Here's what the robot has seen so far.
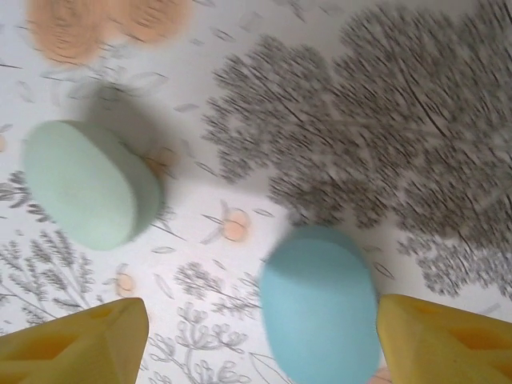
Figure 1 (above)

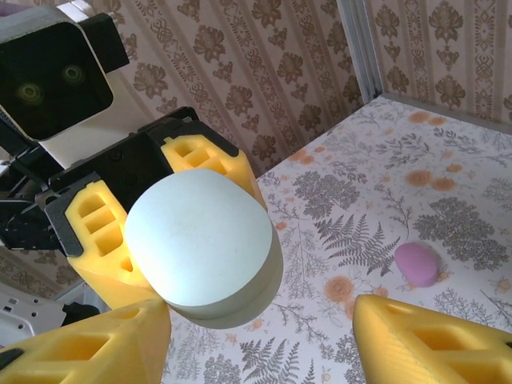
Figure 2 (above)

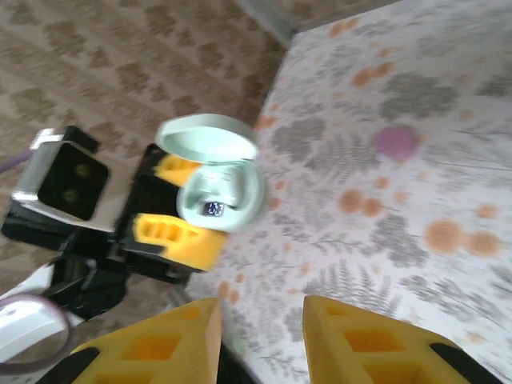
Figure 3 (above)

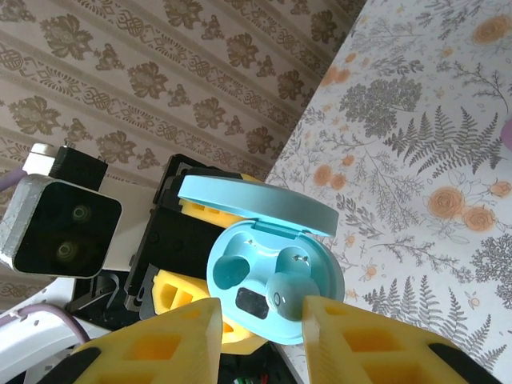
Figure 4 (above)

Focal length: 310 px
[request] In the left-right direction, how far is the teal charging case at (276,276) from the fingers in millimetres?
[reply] Right by 5 mm.
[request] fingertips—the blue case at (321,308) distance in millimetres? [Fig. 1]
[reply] Roughly 25 mm.
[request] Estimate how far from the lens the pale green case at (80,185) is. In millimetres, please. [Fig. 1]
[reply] Roughly 120 mm.
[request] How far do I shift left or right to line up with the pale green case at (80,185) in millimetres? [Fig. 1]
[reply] Left by 70 mm.
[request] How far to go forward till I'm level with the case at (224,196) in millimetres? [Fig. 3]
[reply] Roughly 87 mm.
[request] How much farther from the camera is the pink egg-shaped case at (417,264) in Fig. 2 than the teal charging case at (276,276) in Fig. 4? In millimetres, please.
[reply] 285 mm.
